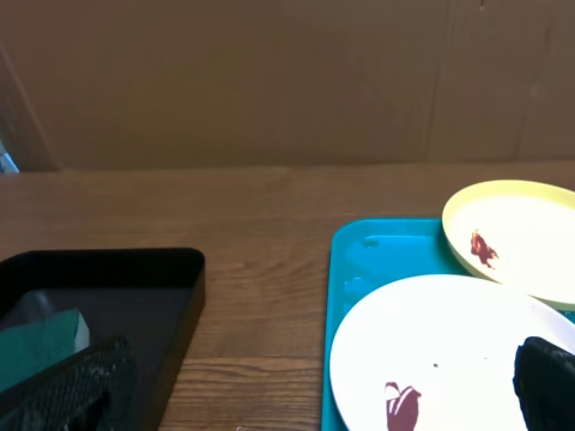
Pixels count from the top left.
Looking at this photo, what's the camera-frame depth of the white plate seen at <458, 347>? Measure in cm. 28.3 cm
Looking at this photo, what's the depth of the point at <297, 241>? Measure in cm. 43.7 cm
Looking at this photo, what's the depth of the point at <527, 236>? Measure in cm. 38.9 cm
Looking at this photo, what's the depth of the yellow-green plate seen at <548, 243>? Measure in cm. 37.9 cm
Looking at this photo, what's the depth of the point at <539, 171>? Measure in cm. 54.1 cm
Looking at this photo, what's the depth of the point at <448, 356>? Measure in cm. 27.8 cm
